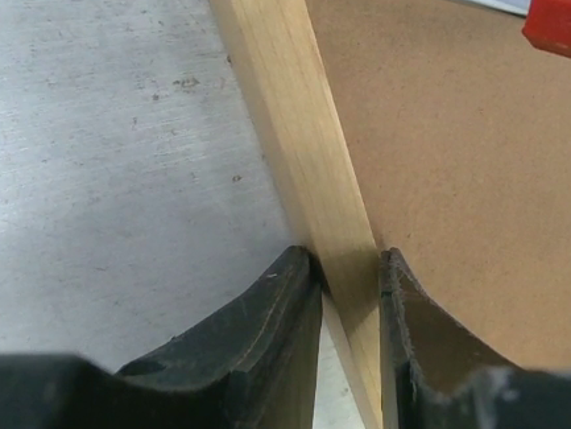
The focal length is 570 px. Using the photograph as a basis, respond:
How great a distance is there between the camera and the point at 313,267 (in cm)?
13.6

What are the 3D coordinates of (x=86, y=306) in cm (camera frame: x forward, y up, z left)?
(13.7, -2.1, 4.4)

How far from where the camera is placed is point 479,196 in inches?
6.43

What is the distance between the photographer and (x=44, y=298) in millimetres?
132

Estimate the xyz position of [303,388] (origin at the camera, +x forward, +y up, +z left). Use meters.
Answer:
(0.103, -0.031, -0.004)

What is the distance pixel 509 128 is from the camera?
160mm

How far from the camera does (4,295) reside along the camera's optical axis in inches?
5.08

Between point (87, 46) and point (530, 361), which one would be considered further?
point (530, 361)

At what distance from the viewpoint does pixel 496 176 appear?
0.16 meters

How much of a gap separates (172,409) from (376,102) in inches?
4.31

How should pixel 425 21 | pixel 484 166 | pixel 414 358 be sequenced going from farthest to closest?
pixel 484 166 > pixel 425 21 > pixel 414 358

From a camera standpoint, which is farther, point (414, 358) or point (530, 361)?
point (530, 361)

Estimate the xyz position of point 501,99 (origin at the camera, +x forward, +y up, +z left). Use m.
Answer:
(0.156, 0.033, -0.062)

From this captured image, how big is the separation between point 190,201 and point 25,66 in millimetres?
44

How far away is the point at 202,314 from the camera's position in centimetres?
14.9

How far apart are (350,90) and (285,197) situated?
0.03 meters

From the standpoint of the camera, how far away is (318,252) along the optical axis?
140mm

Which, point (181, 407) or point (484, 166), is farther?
point (484, 166)

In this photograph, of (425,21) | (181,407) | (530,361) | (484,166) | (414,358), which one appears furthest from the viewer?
(530,361)

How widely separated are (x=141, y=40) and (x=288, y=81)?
3.1cm

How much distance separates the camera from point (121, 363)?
0.474ft
